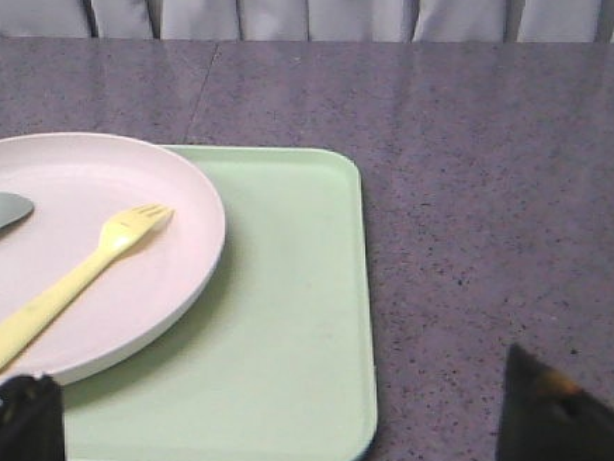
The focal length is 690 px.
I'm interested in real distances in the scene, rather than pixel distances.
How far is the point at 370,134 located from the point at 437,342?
0.222 m

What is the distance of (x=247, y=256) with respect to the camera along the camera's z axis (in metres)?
0.413

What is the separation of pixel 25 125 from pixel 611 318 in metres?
0.443

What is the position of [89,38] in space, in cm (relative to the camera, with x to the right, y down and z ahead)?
(-22.2, -19.6, 69.6)

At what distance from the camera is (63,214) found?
437mm

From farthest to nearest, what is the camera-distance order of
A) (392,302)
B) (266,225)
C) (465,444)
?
(266,225), (392,302), (465,444)

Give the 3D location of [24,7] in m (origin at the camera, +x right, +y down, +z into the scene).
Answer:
(-0.282, -0.223, 0.679)

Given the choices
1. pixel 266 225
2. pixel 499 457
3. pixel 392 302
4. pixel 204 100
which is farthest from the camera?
pixel 204 100

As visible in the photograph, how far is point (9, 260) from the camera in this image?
400 millimetres

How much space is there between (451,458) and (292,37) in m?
0.494

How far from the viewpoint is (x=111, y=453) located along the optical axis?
30.3 cm

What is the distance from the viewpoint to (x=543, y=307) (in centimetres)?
38.9

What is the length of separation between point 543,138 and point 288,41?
27.8 centimetres

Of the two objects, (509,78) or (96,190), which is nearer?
(96,190)

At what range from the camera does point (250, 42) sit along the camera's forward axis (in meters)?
0.692

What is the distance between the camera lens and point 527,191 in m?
0.481

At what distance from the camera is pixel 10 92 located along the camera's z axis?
1.962ft

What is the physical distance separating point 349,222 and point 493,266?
90 mm

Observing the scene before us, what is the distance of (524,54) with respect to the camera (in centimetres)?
66.9

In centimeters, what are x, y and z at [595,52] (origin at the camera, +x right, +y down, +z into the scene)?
(26.9, -16.7, 67.2)

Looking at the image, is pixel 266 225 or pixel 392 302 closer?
pixel 392 302

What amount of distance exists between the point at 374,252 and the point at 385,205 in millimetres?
51

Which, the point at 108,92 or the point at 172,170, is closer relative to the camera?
the point at 172,170
